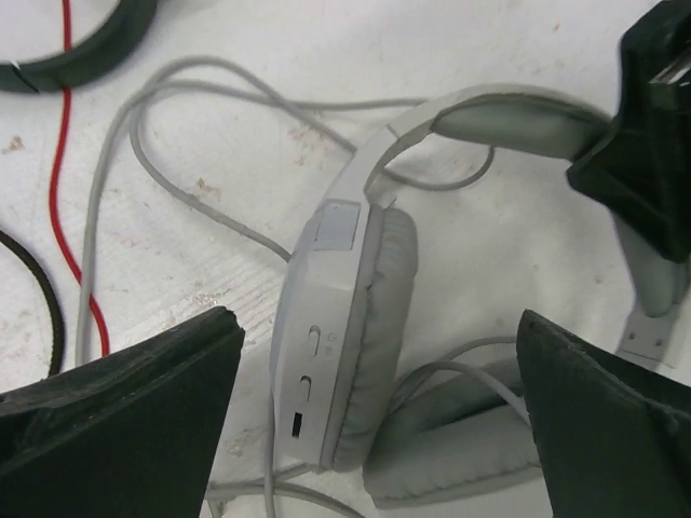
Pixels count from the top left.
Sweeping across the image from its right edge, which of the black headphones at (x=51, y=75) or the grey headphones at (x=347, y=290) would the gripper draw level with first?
The grey headphones.
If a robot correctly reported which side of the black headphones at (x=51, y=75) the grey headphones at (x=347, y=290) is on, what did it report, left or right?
Right.
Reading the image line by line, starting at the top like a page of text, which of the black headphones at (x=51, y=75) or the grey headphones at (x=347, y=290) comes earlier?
The black headphones.
